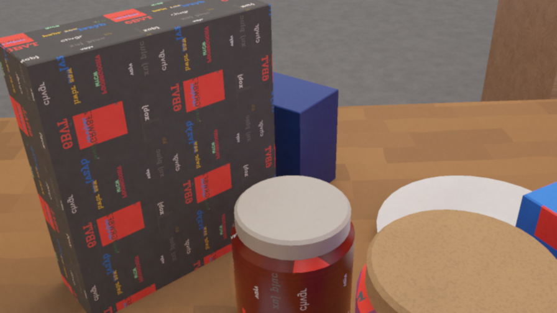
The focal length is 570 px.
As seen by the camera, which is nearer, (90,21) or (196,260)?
(90,21)

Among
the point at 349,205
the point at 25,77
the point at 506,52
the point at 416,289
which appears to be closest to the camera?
the point at 416,289

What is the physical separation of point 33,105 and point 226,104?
0.14m

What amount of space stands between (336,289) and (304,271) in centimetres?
3.2

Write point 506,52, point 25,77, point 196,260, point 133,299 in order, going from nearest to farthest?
point 25,77 → point 133,299 → point 196,260 → point 506,52

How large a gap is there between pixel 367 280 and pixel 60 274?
0.31 meters

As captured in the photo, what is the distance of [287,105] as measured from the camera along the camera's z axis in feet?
1.63

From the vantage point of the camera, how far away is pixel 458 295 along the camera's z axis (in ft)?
0.72

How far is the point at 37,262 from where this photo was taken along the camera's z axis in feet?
1.55

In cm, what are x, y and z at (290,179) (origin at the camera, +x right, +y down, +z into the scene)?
(0.8, 1.5, 38.2)

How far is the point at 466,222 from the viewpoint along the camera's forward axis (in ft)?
0.85

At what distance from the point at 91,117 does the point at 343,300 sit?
0.20 metres

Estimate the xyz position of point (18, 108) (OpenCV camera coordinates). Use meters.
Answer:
(-0.166, -0.031, 0.361)

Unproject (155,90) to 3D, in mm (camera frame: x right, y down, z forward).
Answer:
(-81, -43, 370)

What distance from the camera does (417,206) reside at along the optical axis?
512 millimetres

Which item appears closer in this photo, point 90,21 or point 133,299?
point 90,21

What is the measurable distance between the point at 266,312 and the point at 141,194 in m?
0.12

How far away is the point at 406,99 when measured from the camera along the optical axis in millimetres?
2200

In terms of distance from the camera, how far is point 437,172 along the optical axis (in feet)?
1.90

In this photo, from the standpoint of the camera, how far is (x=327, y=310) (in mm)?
356

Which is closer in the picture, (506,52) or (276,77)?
(276,77)

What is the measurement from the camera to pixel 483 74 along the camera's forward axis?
2.39 m

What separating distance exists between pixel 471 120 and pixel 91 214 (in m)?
0.47
